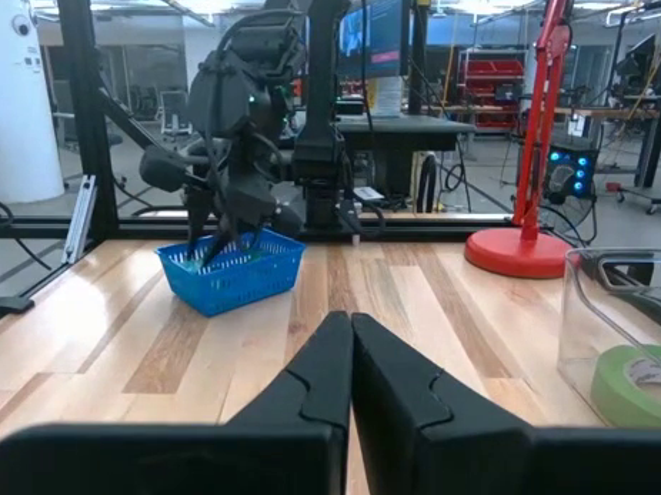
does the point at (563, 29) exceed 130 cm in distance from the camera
no
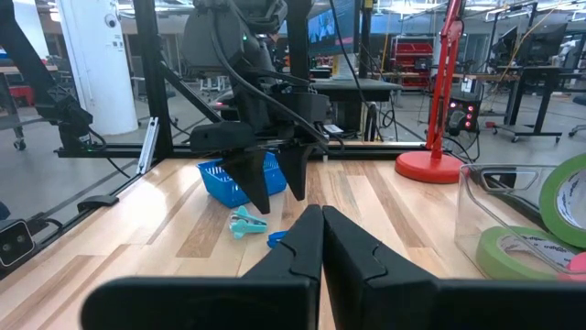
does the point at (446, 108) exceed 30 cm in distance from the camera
yes
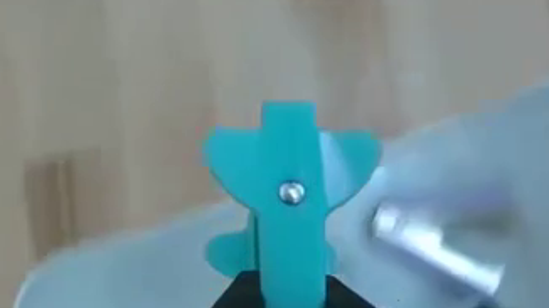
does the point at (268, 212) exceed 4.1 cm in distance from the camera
yes
